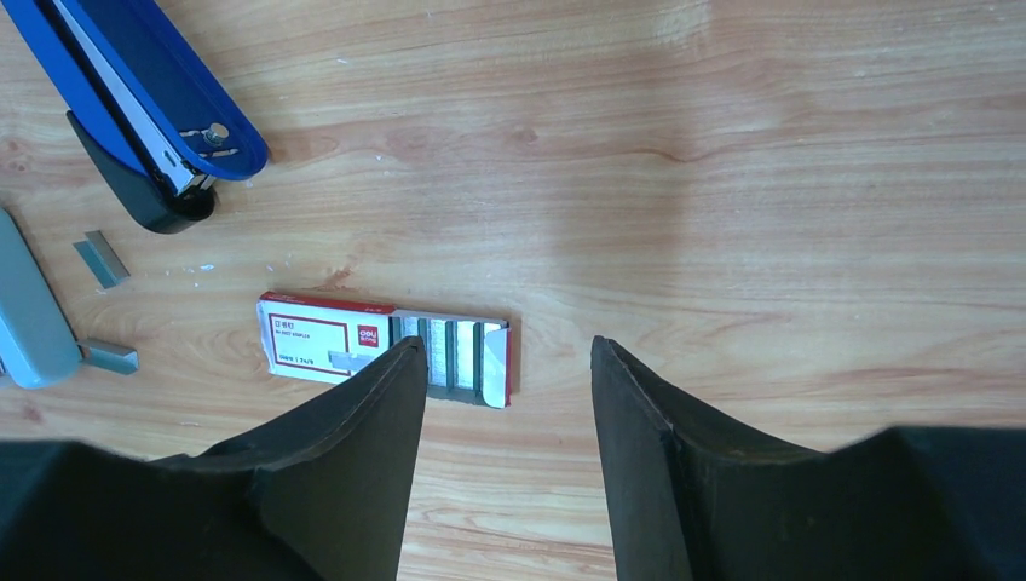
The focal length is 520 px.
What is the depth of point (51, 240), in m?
0.284
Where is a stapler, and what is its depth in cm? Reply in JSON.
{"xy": [168, 138], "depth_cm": 21.5}
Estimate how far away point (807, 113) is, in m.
0.174
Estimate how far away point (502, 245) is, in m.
0.216
